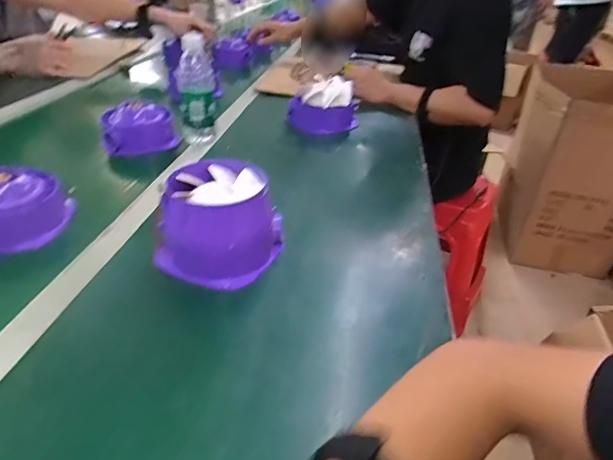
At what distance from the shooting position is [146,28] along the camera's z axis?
1.261 meters

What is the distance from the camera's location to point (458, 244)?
1.324 metres

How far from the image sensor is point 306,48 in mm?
1299

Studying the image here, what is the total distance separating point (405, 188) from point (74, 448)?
530 mm

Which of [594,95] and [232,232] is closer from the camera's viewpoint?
[232,232]

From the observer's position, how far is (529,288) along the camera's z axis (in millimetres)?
1506

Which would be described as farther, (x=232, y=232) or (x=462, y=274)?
(x=462, y=274)

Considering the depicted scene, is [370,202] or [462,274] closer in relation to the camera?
[370,202]

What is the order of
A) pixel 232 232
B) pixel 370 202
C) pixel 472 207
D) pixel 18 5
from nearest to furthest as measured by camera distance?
pixel 232 232 → pixel 370 202 → pixel 472 207 → pixel 18 5

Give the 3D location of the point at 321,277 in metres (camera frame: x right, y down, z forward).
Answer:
(0.018, 0.054, 0.497)

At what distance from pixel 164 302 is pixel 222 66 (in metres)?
1.096

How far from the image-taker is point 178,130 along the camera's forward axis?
0.806 metres

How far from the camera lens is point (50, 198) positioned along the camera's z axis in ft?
1.845

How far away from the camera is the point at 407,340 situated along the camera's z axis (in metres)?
0.427

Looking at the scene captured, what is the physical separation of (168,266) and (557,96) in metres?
1.326

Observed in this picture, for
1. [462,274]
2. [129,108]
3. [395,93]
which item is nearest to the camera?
[129,108]

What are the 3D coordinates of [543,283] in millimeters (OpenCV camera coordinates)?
(856, 193, 1557)

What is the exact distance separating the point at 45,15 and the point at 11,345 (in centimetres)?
174.6

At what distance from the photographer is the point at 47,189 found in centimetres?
56.4

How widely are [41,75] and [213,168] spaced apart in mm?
823

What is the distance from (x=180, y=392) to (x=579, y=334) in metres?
0.880

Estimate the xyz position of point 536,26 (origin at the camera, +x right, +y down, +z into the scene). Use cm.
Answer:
(119.6, -105.7, 224.7)

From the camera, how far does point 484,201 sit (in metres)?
1.238
